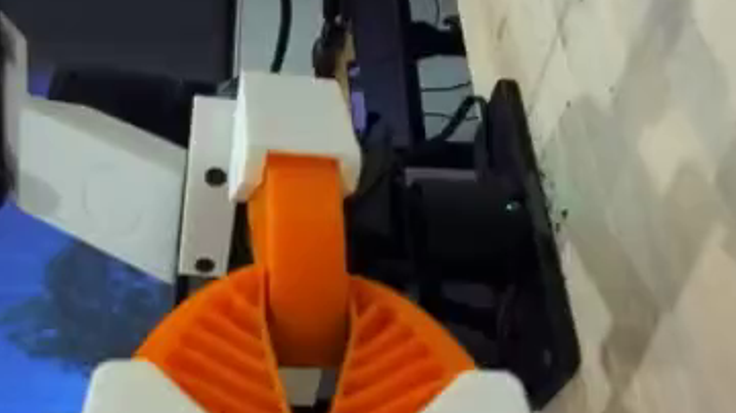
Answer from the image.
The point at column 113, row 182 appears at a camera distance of 29 centimetres.
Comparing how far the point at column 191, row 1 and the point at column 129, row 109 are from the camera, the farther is the point at column 191, row 1.
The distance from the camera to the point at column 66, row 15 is 236 centimetres.
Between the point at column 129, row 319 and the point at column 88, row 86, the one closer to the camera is the point at column 88, row 86.
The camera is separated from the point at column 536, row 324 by 41 centimetres.
